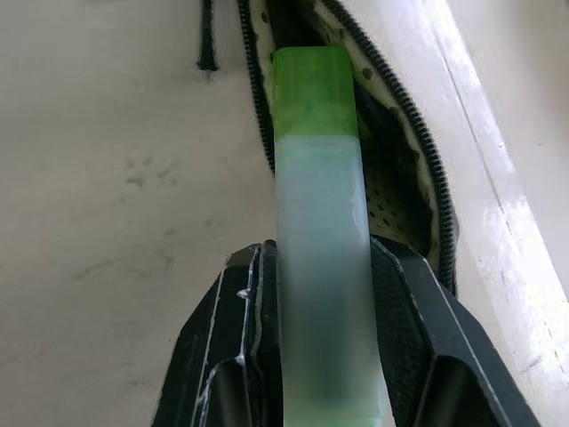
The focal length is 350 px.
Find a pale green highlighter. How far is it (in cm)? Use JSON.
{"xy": [332, 377], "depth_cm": 8.0}
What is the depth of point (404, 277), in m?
0.070
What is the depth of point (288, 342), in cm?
8.1
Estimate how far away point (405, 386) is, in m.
0.065
